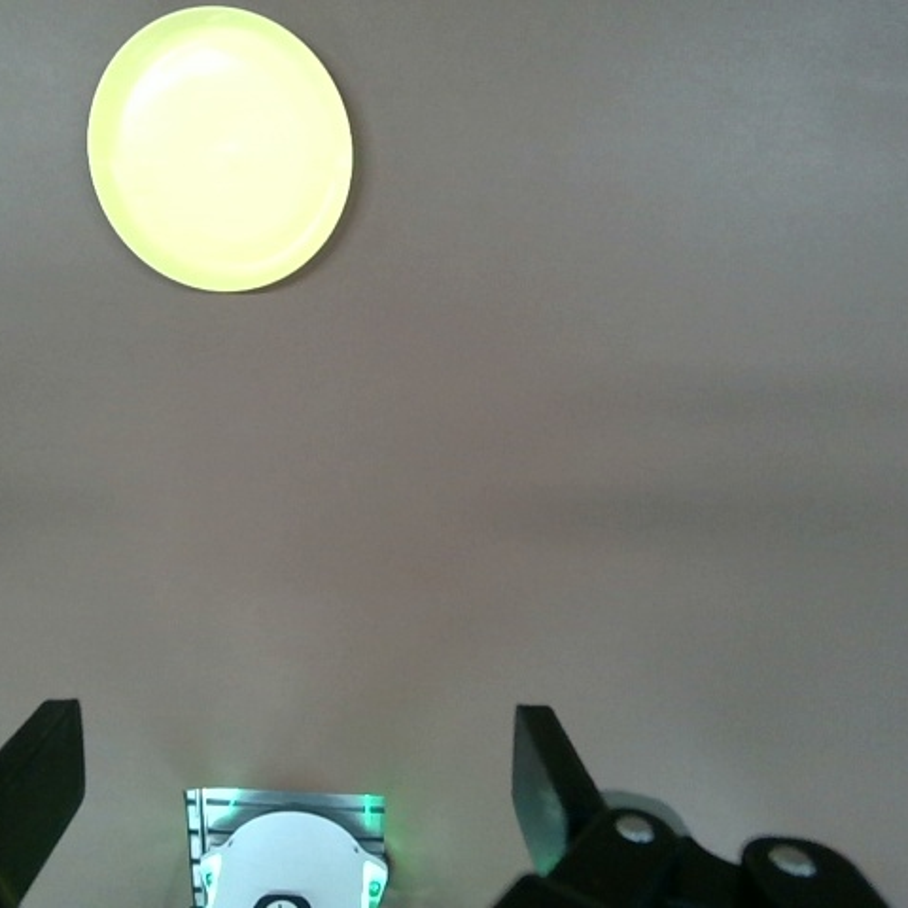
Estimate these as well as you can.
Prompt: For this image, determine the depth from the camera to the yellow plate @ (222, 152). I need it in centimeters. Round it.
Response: approximately 52 cm

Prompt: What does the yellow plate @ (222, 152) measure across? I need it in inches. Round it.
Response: approximately 7 in

